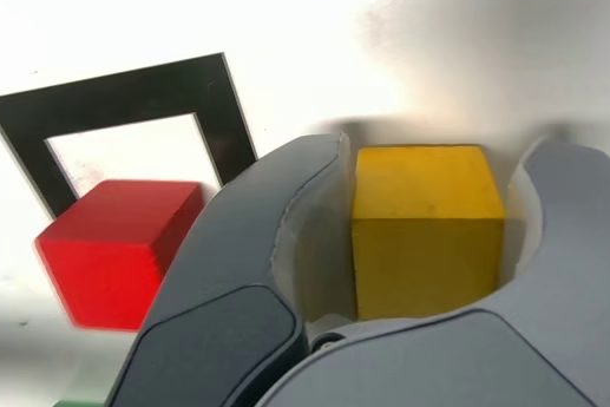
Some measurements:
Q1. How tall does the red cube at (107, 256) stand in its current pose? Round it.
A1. I'd say 4 centimeters.

